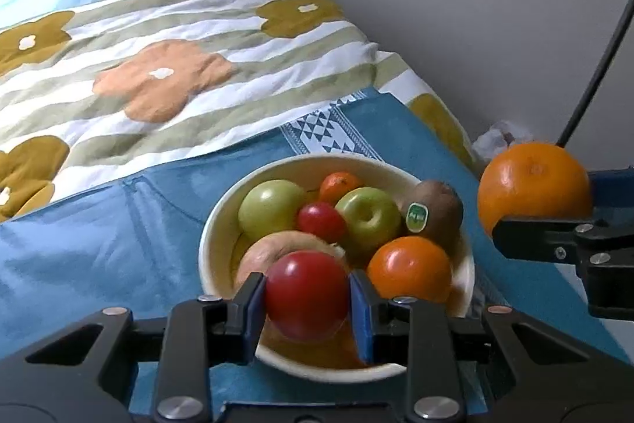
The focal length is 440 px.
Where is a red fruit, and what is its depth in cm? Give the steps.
Pixel: (308, 284)
Opposite edges: (306, 250), (306, 342)
Span in pixels = 342 - 250 = 92 px
Real span ~ 3.2 cm
Depth = focal length * real span / span in pixels = 440 * 3.2 / 92 = 15.3 cm
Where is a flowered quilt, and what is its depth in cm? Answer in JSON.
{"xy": [20, 118], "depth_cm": 73.1}
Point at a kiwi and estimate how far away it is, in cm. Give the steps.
Pixel: (434, 210)
Opposite edges: (406, 196), (461, 225)
Span in pixels = sqrt((461 - 406)**2 + (225 - 196)**2) = 62 px
Real span ~ 4.7 cm
Depth = focal length * real span / span in pixels = 440 * 4.7 / 62 = 33.4 cm
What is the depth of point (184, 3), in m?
1.07
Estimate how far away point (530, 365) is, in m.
0.07
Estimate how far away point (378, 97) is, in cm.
49.4
